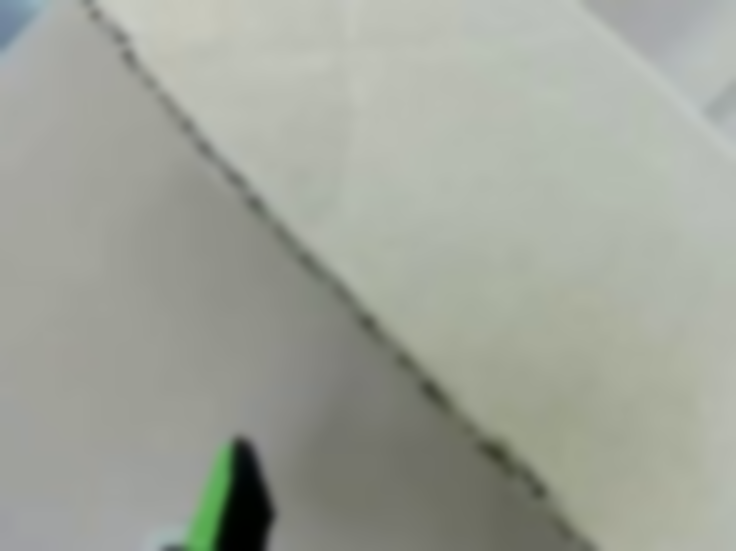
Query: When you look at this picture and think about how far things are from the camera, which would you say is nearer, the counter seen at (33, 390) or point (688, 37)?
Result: Point (688, 37).
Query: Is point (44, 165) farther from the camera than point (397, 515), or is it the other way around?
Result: Point (44, 165).
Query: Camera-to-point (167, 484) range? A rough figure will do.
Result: Roughly 267 mm.
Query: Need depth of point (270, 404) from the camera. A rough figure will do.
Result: Roughly 258 mm.
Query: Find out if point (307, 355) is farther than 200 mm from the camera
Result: Yes.
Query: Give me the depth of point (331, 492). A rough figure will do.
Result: Roughly 250 mm.
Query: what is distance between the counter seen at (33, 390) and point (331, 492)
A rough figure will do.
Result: Roughly 161 mm.
